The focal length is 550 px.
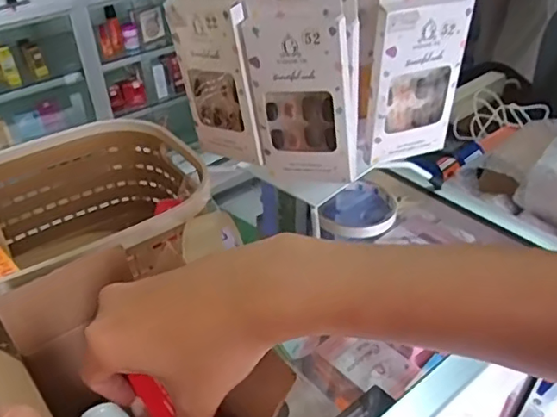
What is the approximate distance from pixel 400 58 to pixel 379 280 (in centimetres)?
22.1

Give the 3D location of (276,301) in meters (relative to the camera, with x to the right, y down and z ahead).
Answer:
(-0.001, 0.040, 0.229)

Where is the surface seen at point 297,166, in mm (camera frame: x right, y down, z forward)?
(15, -30, 435)

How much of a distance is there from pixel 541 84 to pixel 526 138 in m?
0.511

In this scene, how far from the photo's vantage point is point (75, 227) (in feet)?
1.712

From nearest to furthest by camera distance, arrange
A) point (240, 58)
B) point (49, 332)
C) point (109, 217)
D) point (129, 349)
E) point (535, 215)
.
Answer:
point (129, 349) < point (49, 332) < point (240, 58) < point (109, 217) < point (535, 215)

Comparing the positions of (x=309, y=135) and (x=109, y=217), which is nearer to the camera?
(x=309, y=135)

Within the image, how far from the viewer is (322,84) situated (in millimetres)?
390

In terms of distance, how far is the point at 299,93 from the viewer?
40.6cm

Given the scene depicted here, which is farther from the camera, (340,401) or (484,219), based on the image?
(340,401)

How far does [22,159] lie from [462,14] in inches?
14.04

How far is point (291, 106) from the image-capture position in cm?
41.3

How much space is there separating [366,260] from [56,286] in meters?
0.179

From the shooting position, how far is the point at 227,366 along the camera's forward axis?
238mm

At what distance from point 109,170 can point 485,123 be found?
2.803ft

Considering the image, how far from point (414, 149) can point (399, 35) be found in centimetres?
9.7

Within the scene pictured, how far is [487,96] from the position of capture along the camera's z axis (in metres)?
1.141

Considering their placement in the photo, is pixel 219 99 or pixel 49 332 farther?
pixel 219 99

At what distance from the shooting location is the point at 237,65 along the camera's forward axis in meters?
0.408

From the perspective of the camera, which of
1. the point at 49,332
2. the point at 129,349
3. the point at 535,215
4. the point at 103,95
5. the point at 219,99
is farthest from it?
the point at 103,95

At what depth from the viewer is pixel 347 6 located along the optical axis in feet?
1.229

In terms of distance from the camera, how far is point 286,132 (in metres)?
0.424

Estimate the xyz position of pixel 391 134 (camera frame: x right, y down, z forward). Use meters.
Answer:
(0.088, -0.055, 0.442)
